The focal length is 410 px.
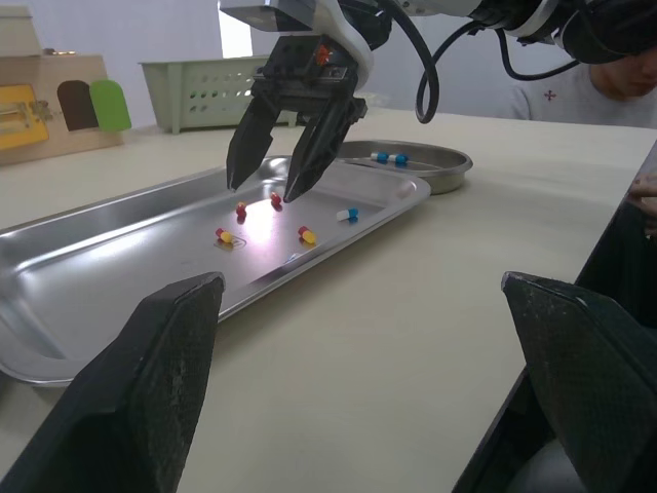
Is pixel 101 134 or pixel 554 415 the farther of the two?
pixel 101 134

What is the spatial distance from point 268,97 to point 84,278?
169 mm

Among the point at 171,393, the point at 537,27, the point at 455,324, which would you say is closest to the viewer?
the point at 171,393

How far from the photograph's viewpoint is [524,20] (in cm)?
30.8

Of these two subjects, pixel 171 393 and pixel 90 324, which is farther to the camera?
pixel 90 324

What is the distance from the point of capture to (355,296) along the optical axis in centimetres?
22.6

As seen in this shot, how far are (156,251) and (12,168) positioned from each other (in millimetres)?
380

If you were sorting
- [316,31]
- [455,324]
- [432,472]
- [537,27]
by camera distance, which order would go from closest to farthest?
[432,472] < [455,324] < [316,31] < [537,27]

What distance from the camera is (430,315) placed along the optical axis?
0.686 ft

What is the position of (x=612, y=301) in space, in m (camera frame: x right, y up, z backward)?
(0.051, -0.010, -0.074)

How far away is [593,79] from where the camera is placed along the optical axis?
903 millimetres

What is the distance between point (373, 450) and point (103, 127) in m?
0.63

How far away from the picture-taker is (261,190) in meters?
0.40

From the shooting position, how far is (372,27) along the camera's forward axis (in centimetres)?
26.2

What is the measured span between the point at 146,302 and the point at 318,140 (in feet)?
0.57

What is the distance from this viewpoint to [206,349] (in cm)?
8.8

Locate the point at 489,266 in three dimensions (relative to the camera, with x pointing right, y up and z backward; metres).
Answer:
(0.096, -0.011, -0.252)

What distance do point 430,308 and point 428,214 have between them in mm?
134

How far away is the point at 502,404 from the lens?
157 millimetres

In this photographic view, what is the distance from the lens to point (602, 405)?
67 mm

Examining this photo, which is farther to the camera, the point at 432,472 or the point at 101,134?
the point at 101,134

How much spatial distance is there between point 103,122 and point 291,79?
0.47 metres

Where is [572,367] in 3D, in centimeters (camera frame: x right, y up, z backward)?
(4.4, -2.2, -7.5)
